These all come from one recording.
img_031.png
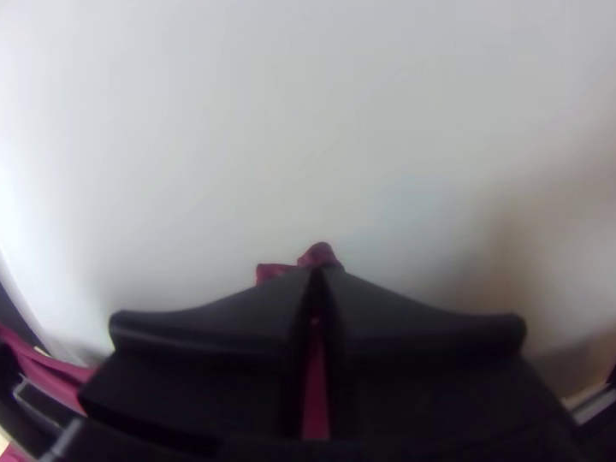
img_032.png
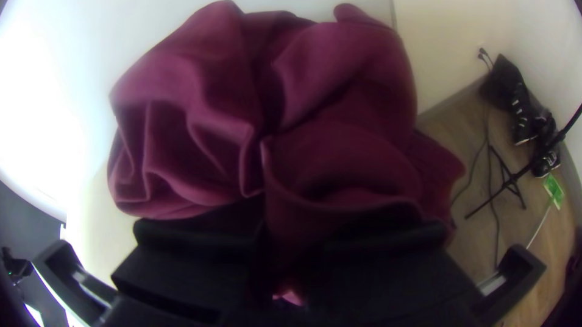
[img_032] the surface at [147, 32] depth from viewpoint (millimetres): 288
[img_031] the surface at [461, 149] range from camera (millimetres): 208
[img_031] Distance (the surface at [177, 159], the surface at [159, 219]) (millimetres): 81
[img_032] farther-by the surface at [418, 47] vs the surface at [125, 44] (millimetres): 218
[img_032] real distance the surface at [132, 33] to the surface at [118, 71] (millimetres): 106
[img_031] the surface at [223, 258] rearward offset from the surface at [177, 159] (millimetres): 46
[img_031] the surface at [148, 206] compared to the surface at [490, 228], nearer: surface at [490, 228]
